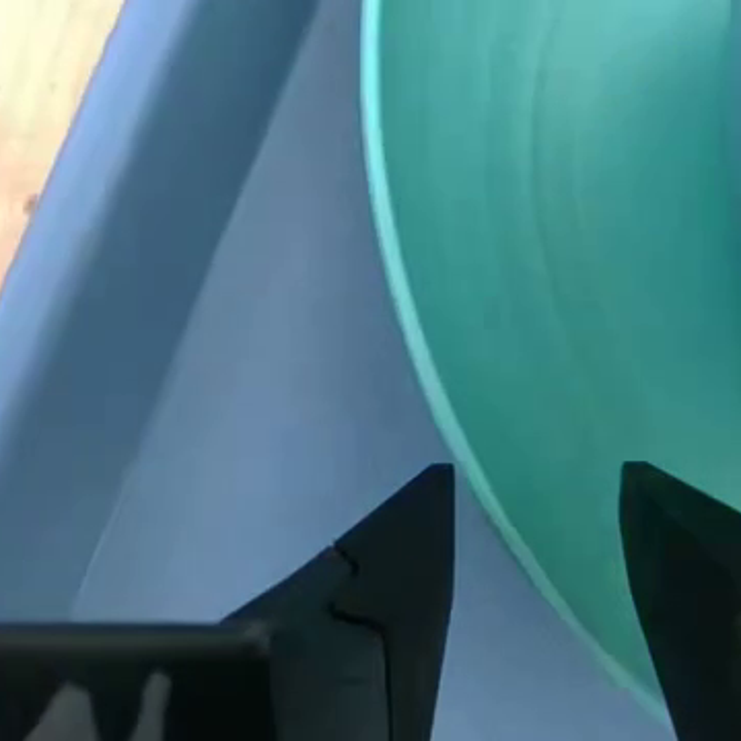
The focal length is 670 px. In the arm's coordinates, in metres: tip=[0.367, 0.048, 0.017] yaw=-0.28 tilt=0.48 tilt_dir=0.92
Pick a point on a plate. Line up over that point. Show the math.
Plate: pixel (589, 245)
Where the gripper would land: (528, 487)
Offset right in the picture ≈ 0.013 m
Offset up in the picture ≈ 0.044 m
Picture right, in the arm's axes = (cos(yaw), sin(yaw)) = (cos(-0.28), sin(-0.28)) = (0.961, -0.276)
Picture up, in the arm's axes = (-sin(yaw), cos(yaw)) = (0.276, 0.961)
Move = offset right · picture right + offset up · picture up = 0.013 · (0.961, -0.276) + 0.044 · (0.276, 0.961) = (0.025, 0.039) m
Goal = tip + move = (0.367, 0.048) + (0.025, 0.039) = (0.392, 0.087) m
Length of the move = √(0.025² + 0.039²) = 0.046 m
Already lined up (within 0.02 m)? 0.046 ≥ 0.02, so no
